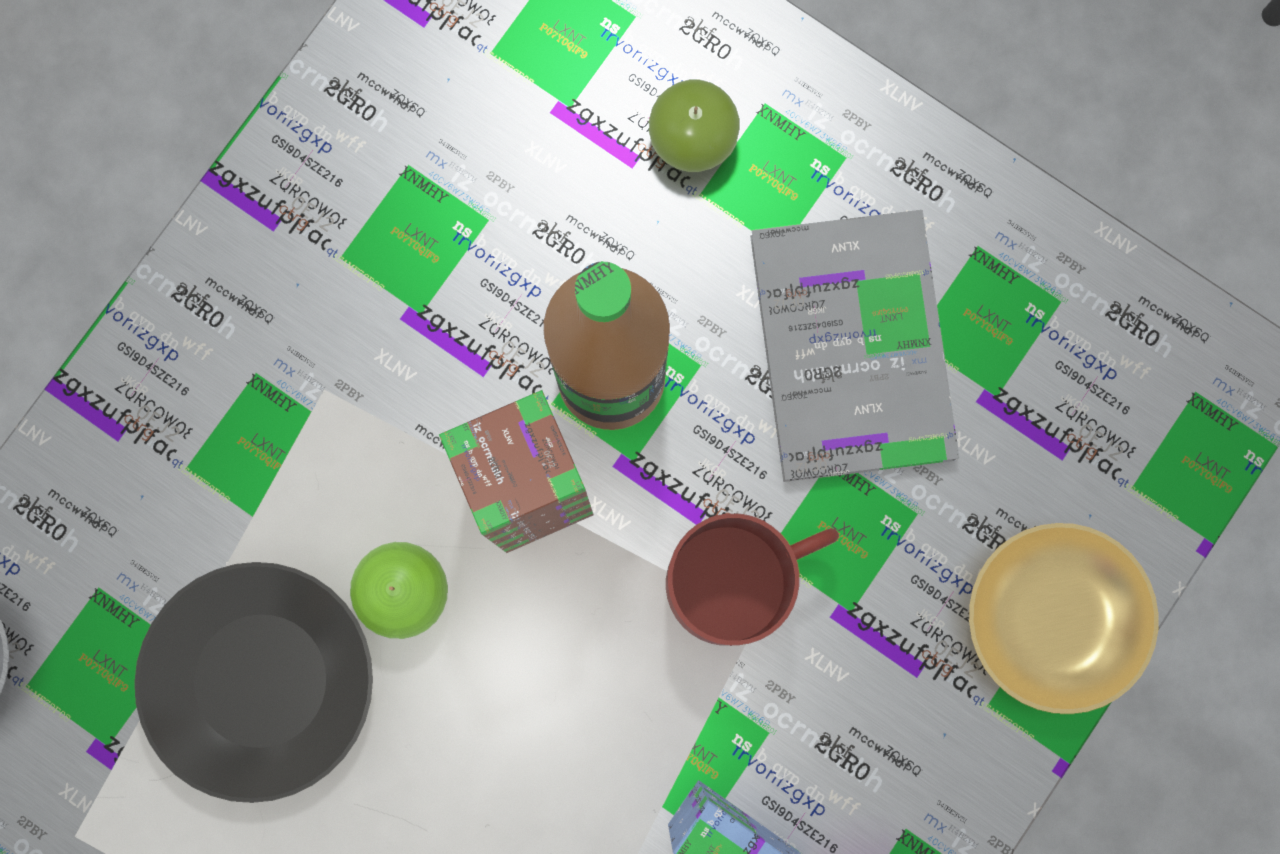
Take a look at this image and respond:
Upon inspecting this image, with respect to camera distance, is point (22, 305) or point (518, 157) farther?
point (22, 305)

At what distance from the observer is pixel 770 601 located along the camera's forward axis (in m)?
1.208

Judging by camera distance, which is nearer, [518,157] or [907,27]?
[518,157]

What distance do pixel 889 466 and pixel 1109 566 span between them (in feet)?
0.541

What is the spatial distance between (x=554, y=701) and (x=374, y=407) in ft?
0.790

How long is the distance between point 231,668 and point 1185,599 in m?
1.221

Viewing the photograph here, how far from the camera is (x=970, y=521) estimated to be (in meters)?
1.219

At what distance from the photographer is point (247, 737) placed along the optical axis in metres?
1.195

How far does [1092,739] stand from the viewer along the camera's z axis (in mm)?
1996

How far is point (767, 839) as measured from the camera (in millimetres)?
1060

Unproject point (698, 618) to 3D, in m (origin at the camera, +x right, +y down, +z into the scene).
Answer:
(0.040, 0.132, 1.206)

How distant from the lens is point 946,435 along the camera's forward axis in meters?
1.210

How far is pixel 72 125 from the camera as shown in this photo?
82.10 inches

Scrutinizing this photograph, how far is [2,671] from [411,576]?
28.4cm

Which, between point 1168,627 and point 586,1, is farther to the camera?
point 1168,627

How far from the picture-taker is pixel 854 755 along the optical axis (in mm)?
1199

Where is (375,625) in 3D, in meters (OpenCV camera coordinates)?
(-0.176, 0.132, 1.161)
